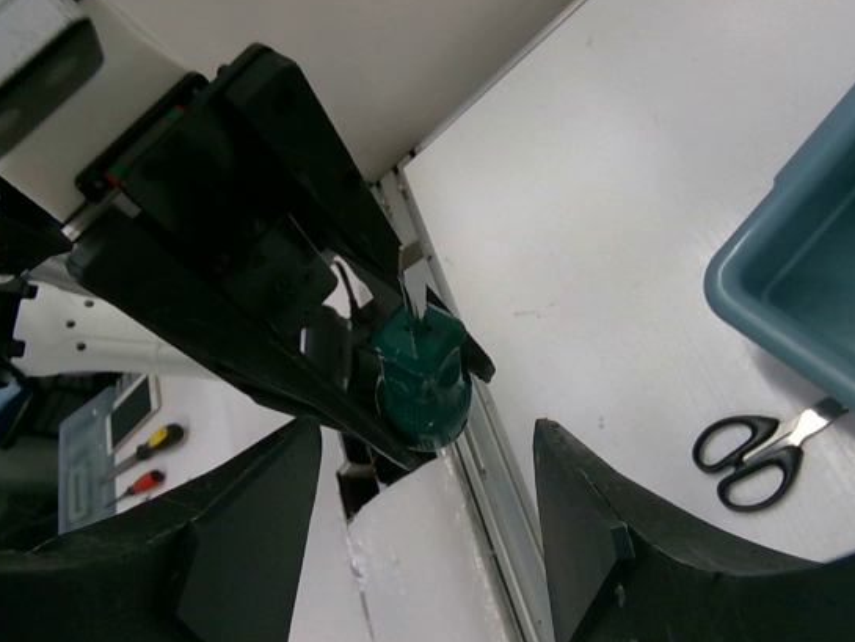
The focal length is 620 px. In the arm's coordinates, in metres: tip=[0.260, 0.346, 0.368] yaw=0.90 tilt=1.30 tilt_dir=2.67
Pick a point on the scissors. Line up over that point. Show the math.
Scissors: at (774, 443)
Where the gripper would land: (750, 528)
Error right in the picture ≈ 0.024 m
Error up in the picture ≈ 0.053 m
Picture right, in the arm's axes = (cos(yaw), sin(yaw)) = (cos(0.90), sin(0.90)) = (0.622, 0.783)
Picture up, in the arm's axes = (-sin(yaw), cos(yaw)) = (-0.783, 0.622)
Move = error right × picture right + error up × picture up = 0.024 × (0.622, 0.783) + 0.053 × (-0.783, 0.622) = (-0.027, 0.052) m
Target = tip + move = (0.260, 0.346) + (-0.027, 0.052) = (0.233, 0.398) m
Distance to move = √((-0.027)² + 0.052²) = 0.059 m
Already lined up (within 0.02 m)? 0.059 ≥ 0.02, so no
